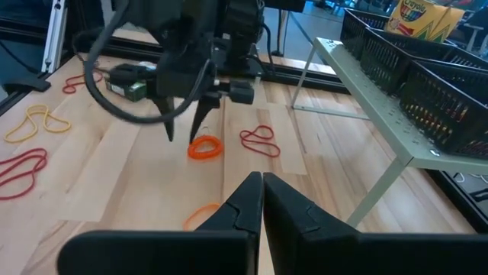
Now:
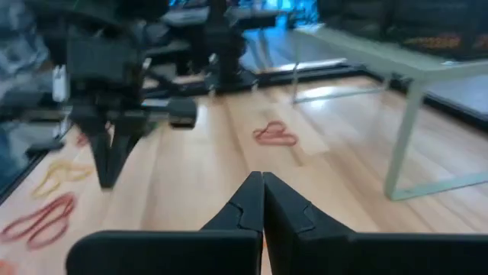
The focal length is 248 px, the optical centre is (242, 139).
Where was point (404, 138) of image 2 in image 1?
[371, 198]
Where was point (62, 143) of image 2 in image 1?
[48, 85]
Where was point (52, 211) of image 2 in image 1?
[23, 162]
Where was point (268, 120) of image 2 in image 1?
[259, 122]
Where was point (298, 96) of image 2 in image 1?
[297, 102]
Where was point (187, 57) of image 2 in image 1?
hidden
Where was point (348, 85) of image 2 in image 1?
[346, 104]
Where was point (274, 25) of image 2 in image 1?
[301, 11]
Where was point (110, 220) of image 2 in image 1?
[79, 189]
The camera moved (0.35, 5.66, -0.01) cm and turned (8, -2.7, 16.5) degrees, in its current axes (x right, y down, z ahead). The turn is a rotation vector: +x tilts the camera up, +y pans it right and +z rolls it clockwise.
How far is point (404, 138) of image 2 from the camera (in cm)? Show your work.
Same point in image 1: (371, 198)
Lens distortion: small
With the camera's turn undone = (371, 198) rotated by (-8, 2.7, -16.5) degrees = (408, 194)
Shift in y = 194 - 138 = 56 px
Pixels from centre = 194 - 139 = 55 px
Depth = (focal length · move down - pixels from centre · move ahead) / shift = (248 · 5.66 - 55 · (-0.01)) / 56 = (1403.68 - (-0.55)) / 56 = 1404.23 / 56 = 25.1 cm
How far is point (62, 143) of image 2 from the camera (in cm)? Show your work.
Same point in image 1: (48, 85)
Lens distortion: small
With the camera's turn undone = (48, 85) rotated by (-8, 2.7, -16.5) degrees = (65, 174)
Shift in y = 174 - 143 = 31 px
Pixels from centre = 174 - 139 = 35 px
Depth = (focal length · move down - pixels from centre · move ahead) / shift = (248 · 5.66 - 35 · (-0.01)) / 31 = (1403.68 - (-0.35)) / 31 = 1404.03 / 31 = 45.3 cm
